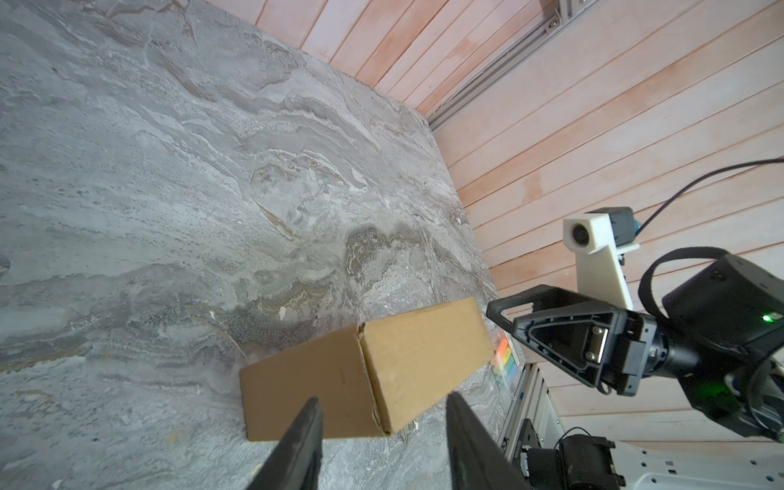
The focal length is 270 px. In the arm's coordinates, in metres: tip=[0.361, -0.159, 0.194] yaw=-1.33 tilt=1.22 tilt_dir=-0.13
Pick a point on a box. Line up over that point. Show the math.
Box: at (361, 373)
Spot straight below the gripper: (212, 430)
Offset right in the picture ≈ 0.015 m
Offset up in the picture ≈ 0.017 m
Picture right, in the arm's axes = (cos(yaw), sin(yaw)) = (cos(-1.33), sin(-1.33)) = (0.238, -0.971)
Picture up, in the arm's axes = (-sin(yaw), cos(yaw)) = (0.971, 0.238)
Move = offset right × picture right + offset up × picture up = 0.015 × (0.238, -0.971) + 0.017 × (0.971, 0.238) = (0.020, -0.011) m
Goal = tip + move = (0.361, -0.159) + (0.020, -0.011) = (0.381, -0.170) m
Length of the move = √(0.020² + (-0.011)²) = 0.023 m
Lined up to begin with (within 0.02 m)? 0.023 ≥ 0.02, so no
